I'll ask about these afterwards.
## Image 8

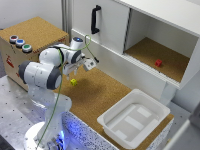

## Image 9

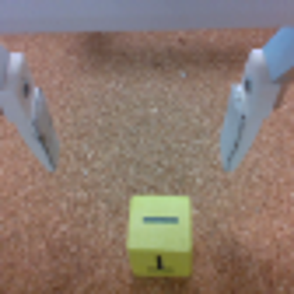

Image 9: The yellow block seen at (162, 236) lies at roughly 19.8 cm from the camera.
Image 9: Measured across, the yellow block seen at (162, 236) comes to 3.4 cm.
